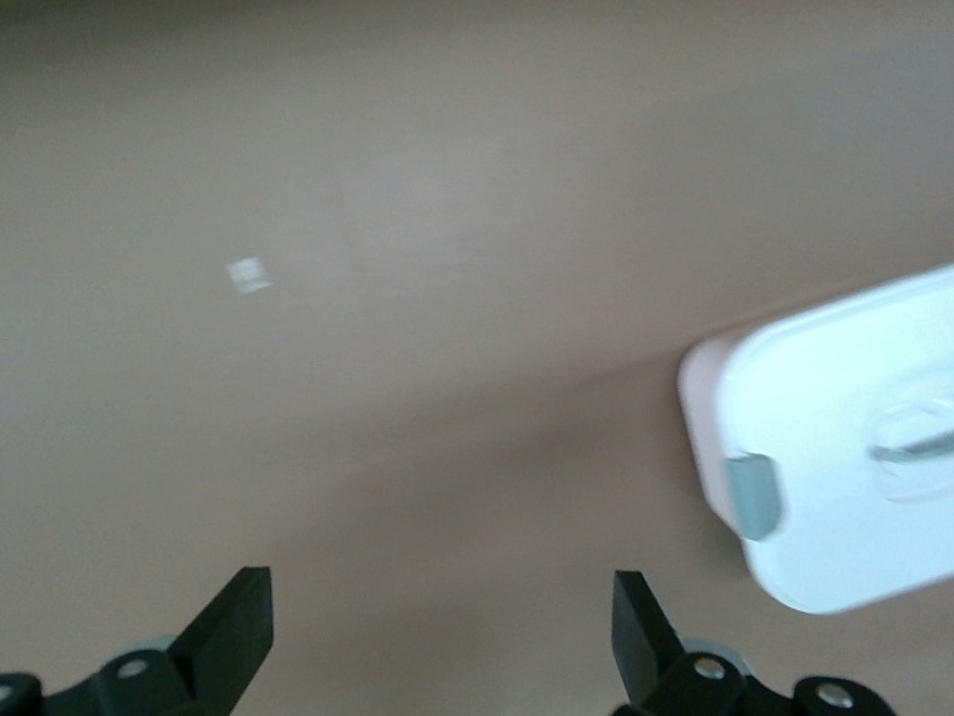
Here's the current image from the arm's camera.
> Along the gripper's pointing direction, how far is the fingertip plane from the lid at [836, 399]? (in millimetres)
293 mm.
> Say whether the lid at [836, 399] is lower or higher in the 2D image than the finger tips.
Higher.
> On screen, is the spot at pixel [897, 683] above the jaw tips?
No.
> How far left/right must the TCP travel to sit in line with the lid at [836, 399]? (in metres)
Right: 0.292 m.
